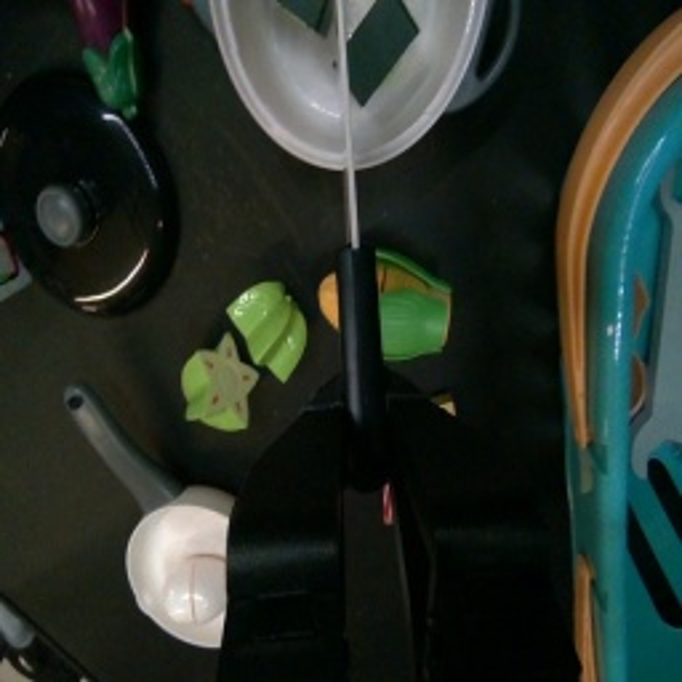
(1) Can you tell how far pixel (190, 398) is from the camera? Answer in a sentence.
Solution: Pixel (190, 398) sits 280mm from the camera.
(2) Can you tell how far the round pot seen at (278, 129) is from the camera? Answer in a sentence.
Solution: The round pot seen at (278, 129) sits 194mm from the camera.
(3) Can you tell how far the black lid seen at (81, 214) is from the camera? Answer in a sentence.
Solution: The black lid seen at (81, 214) sits 241mm from the camera.
